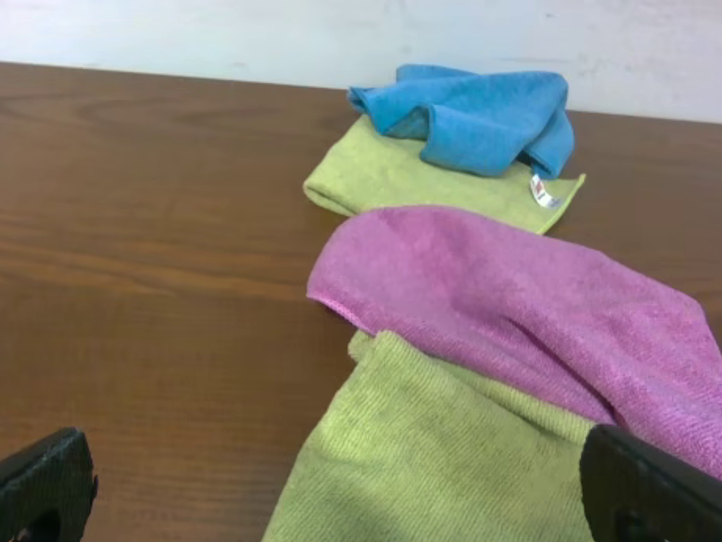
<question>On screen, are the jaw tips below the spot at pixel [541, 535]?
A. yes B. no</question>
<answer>B. no</answer>
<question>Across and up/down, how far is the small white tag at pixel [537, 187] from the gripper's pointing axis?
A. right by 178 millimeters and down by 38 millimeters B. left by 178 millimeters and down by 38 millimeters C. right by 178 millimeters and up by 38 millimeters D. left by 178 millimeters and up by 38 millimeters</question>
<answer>A. right by 178 millimeters and down by 38 millimeters</answer>
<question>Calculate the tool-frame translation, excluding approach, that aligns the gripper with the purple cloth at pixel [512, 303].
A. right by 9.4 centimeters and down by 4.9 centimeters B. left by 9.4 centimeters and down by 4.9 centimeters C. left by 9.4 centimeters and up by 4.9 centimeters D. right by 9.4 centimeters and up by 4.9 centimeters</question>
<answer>A. right by 9.4 centimeters and down by 4.9 centimeters</answer>
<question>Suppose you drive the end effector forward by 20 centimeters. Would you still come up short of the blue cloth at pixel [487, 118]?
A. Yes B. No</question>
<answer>A. Yes</answer>
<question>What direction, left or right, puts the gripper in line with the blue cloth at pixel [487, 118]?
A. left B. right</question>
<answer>B. right</answer>
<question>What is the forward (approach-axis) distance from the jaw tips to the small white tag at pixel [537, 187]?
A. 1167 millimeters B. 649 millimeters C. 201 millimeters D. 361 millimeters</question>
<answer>D. 361 millimeters</answer>
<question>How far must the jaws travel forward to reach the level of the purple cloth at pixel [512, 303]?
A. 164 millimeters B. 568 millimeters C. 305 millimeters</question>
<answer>A. 164 millimeters</answer>
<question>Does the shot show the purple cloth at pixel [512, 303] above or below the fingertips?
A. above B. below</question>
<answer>A. above</answer>
